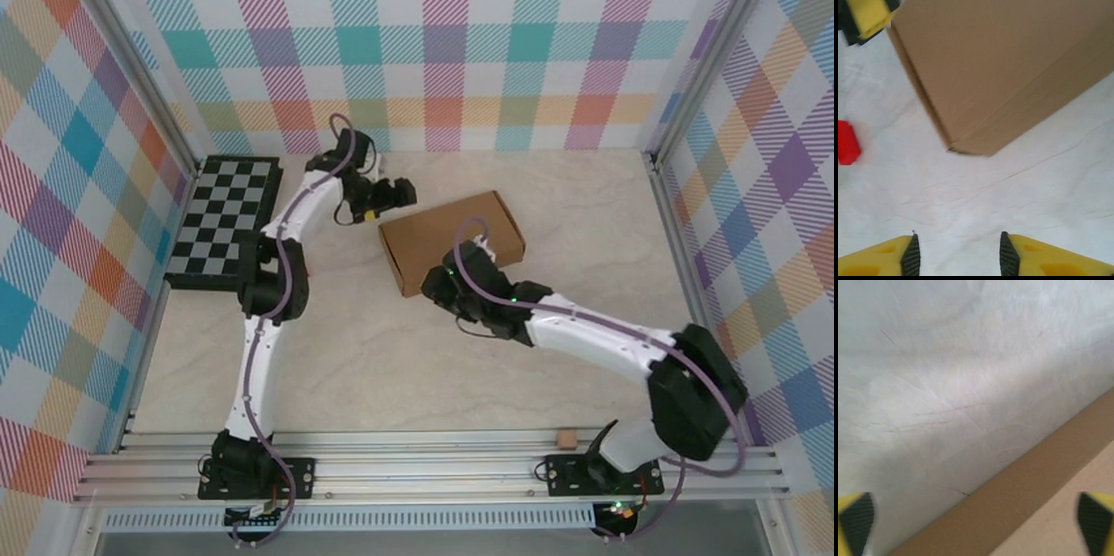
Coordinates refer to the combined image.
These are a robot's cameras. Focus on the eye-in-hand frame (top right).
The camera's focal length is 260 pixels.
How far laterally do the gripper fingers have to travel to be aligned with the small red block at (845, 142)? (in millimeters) left by 163 millimeters
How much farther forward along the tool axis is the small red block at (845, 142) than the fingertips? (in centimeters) 27.2 centimeters
